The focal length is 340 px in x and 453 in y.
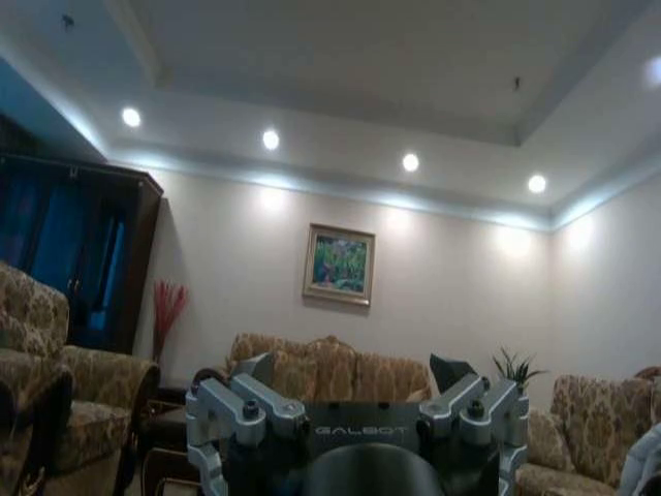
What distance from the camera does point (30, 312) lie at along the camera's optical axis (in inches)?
81.11

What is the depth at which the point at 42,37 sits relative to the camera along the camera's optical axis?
285.7 cm

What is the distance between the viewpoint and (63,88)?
3311mm

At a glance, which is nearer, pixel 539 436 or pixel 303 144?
pixel 539 436

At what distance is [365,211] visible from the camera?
4.12 meters

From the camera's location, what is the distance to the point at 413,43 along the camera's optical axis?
2572mm

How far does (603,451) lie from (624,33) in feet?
6.53

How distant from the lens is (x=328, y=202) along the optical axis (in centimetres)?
411.8

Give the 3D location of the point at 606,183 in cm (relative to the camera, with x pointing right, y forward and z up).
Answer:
(276.4, 336.5, 52.5)

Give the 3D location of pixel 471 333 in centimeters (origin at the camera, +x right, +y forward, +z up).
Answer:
(159.8, 387.5, -70.0)

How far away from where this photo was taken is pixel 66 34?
2.79 meters

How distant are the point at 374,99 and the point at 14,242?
387.6 centimetres

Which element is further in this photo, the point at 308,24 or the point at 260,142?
the point at 260,142

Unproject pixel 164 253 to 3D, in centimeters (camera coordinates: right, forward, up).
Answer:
(-197.6, 390.3, -0.8)

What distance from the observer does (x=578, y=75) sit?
2449 millimetres

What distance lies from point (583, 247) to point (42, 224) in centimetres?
580.8

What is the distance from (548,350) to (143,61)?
479.6 centimetres

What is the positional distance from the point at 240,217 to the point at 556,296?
3827 millimetres

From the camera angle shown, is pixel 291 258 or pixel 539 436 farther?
pixel 291 258

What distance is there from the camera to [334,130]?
3.44 metres

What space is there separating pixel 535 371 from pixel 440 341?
96.7cm
